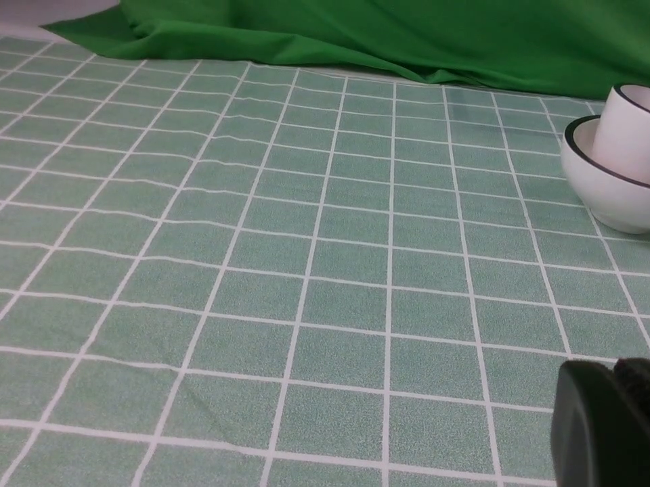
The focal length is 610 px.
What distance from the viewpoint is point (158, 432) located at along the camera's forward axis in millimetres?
261

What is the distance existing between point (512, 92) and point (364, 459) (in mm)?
461

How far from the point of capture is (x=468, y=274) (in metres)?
0.360

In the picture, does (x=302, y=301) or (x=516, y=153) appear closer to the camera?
(x=302, y=301)

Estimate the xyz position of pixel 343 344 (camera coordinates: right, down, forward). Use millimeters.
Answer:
(9, 51, 308)

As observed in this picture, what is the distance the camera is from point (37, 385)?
0.278 metres

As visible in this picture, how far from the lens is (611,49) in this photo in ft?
1.918

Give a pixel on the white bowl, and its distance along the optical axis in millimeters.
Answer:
(623, 196), 364 millimeters

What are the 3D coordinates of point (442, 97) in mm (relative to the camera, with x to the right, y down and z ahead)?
(113, -141, 584)

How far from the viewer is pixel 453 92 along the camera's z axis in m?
0.596

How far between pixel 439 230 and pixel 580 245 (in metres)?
0.094

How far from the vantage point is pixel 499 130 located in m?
0.530

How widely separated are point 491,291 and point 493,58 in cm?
34.3

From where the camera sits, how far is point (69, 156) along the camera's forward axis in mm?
442

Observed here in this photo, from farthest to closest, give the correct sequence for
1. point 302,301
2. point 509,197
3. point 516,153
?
point 516,153 → point 509,197 → point 302,301

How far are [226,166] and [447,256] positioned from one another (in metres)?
0.175

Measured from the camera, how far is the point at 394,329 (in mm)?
319

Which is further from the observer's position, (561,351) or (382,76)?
(382,76)
